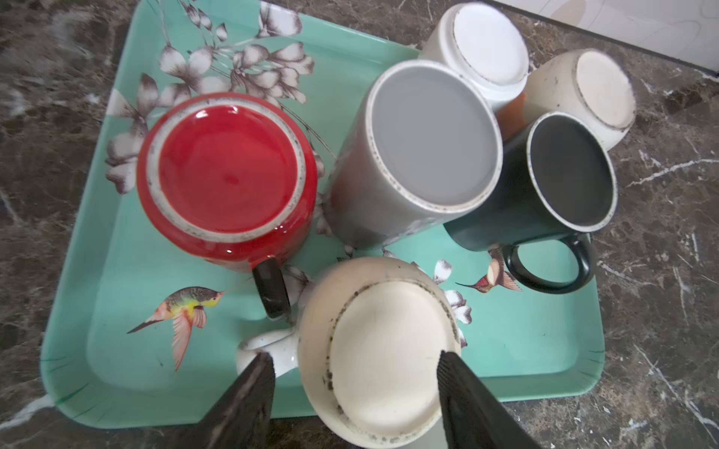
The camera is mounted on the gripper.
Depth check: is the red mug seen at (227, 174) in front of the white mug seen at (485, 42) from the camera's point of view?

Yes

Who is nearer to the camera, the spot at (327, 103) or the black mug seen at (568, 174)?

The black mug seen at (568, 174)

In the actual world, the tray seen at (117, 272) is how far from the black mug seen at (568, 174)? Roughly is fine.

31 cm

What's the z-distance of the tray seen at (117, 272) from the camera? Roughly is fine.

17 cm

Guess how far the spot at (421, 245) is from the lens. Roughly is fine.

23 cm

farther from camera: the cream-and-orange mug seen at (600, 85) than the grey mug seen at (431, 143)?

Yes

